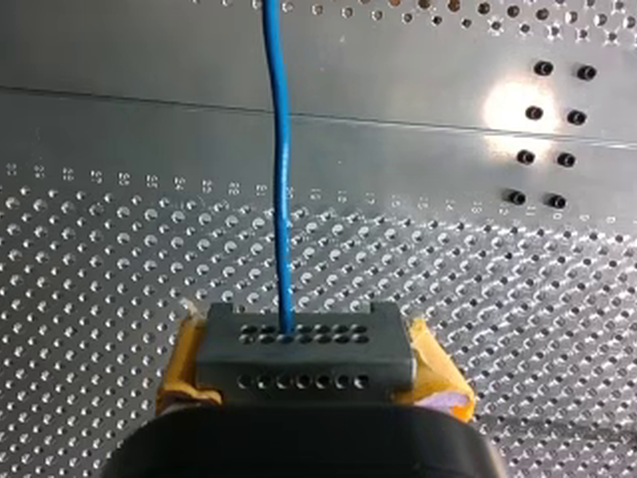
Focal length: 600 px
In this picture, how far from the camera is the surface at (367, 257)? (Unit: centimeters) 45.7 centimeters.
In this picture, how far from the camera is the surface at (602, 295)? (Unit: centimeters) 47.4 centimeters.
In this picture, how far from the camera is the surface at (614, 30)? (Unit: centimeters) 41.9 centimeters.
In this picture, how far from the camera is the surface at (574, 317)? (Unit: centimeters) 47.8 centimeters.
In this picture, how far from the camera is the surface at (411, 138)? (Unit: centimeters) 43.3 centimeters.
